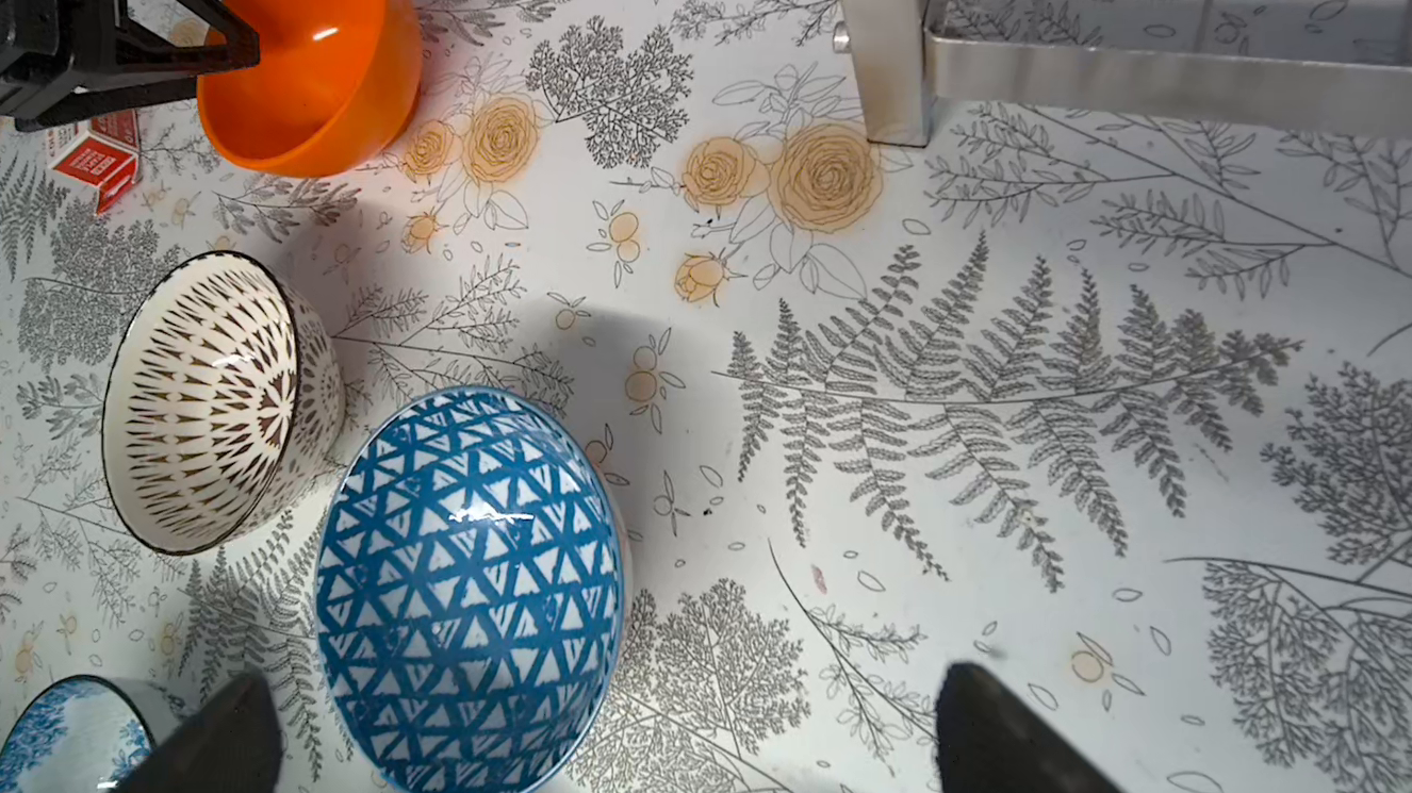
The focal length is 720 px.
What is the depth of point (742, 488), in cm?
25.0
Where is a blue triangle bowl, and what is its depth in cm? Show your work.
Position in the image: (466, 596)
Edges: (316, 594), (625, 605)
Span in the image = √((625 − 316)² + (605 − 594)²) = 309 px
Actual span ≈ 10.6 cm
Distance from the camera = focal length × actual span / span in the image = 720 × 10.6 / 309 = 24.7 cm
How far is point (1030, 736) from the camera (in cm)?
7.6
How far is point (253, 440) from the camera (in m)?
0.329
